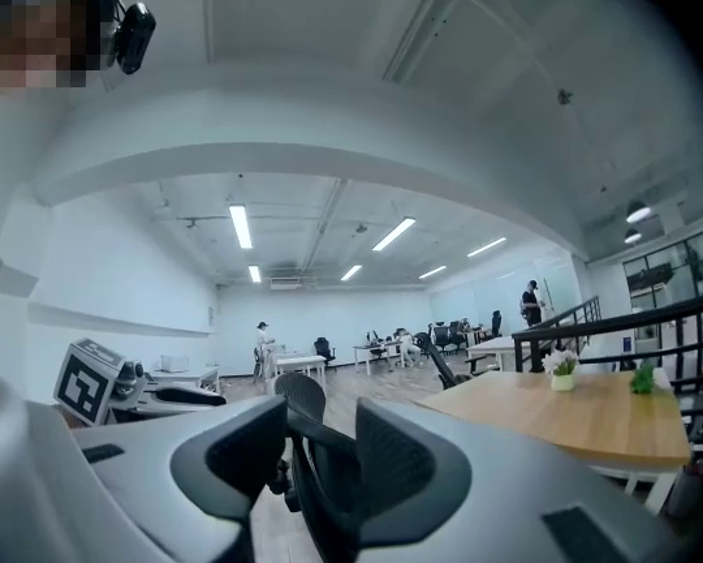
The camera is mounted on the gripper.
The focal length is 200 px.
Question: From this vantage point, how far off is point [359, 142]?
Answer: 104 centimetres

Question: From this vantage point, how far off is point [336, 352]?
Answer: 545 centimetres

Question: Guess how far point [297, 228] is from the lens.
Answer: 370 centimetres

